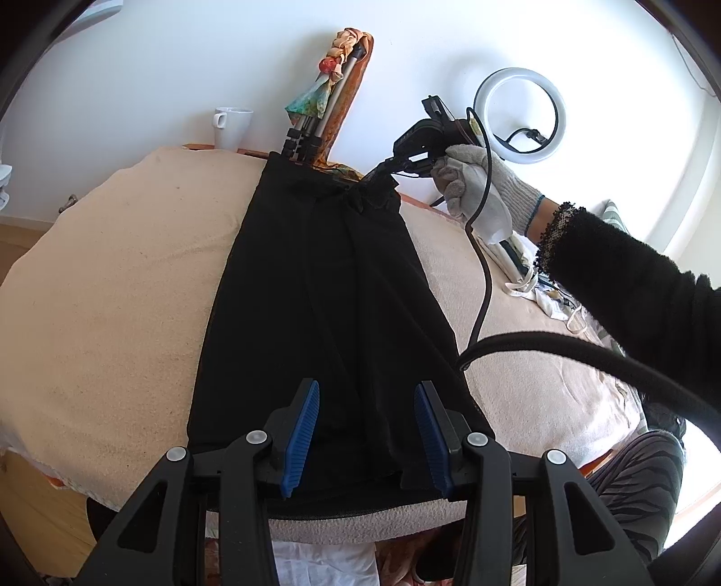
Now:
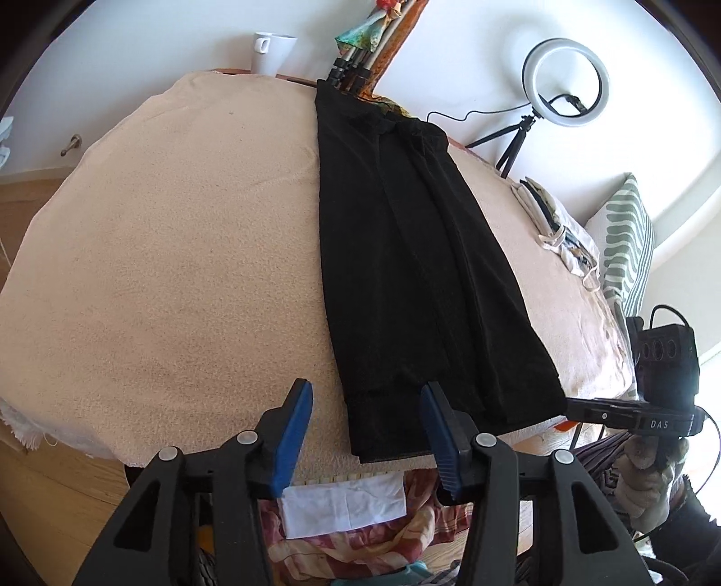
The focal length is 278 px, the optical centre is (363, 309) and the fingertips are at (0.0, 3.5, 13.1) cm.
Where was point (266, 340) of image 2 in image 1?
[137, 385]
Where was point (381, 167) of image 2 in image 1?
[304, 229]
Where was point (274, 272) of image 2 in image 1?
[158, 327]
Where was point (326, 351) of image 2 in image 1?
[184, 402]
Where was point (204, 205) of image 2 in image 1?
[124, 269]
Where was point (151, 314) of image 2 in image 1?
[66, 352]
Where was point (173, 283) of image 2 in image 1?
[86, 330]
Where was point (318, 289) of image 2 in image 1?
[193, 344]
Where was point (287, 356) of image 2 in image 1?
[149, 401]
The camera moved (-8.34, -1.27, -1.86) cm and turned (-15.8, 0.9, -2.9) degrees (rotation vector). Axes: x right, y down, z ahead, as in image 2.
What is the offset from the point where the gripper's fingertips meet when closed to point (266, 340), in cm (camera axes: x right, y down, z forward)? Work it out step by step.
In image 1: (137, 385)
Lens distortion: too large to triangulate
Depth by eye ≈ 13.9 cm
Right of the camera ≈ -5.0 cm
Down from the camera ≈ 1.6 cm
From the fingertips = (right, down, depth) - fingertips = (-5.0, 1.6, 13.9) - (0.0, 3.5, 13.1) = (-5.0, -1.9, 0.8) cm
Between the fingers? no
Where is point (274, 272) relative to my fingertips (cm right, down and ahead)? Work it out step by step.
In image 1: (158, 327)
Lens distortion: too large to triangulate
Depth by eye ≈ 16.1 cm
Right of the camera ≈ -5.3 cm
Down from the camera ≈ -2.2 cm
From the fingertips = (right, down, depth) - fingertips = (-5.3, -2.2, 16.1) - (0.0, 3.5, 13.1) = (-5.3, -5.7, 3.0) cm
Between the fingers? no
